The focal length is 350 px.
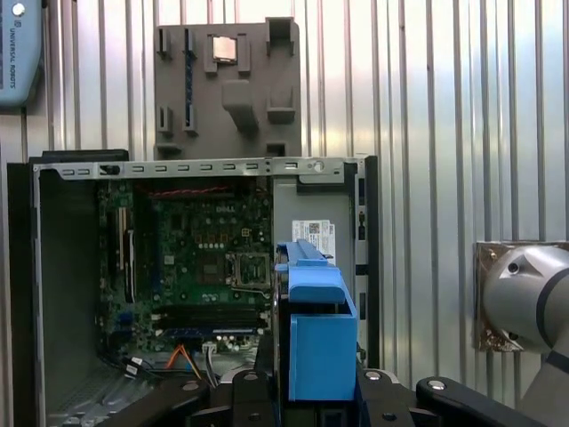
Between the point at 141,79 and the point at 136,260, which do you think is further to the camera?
the point at 141,79

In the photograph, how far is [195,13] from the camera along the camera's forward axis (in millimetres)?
513

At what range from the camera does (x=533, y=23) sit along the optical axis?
0.51 metres

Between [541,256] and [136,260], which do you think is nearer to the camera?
[136,260]

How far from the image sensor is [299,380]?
10.9 centimetres

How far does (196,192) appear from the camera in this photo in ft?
1.14

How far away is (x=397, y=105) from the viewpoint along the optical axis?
51.2 centimetres

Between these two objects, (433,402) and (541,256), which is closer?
(433,402)

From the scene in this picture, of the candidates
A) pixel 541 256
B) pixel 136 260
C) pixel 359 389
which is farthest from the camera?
pixel 541 256

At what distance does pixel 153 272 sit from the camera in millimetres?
483

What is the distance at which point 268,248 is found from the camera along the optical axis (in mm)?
493

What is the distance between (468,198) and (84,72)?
59.5cm

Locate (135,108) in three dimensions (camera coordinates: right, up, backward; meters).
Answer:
(-0.215, 0.159, -0.514)

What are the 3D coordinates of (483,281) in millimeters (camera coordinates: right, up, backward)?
(289, -92, -504)

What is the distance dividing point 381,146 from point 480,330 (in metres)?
0.30

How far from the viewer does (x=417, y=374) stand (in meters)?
0.52

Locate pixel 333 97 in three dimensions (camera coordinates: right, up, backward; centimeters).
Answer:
(7.5, 17.5, -51.3)

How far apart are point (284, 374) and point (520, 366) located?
560mm

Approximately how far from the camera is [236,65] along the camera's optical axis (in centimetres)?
50.3

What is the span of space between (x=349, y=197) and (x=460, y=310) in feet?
0.98

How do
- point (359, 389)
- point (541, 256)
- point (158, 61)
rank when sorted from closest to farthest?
point (359, 389)
point (541, 256)
point (158, 61)

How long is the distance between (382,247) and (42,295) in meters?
0.42

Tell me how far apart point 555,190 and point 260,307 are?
462 millimetres
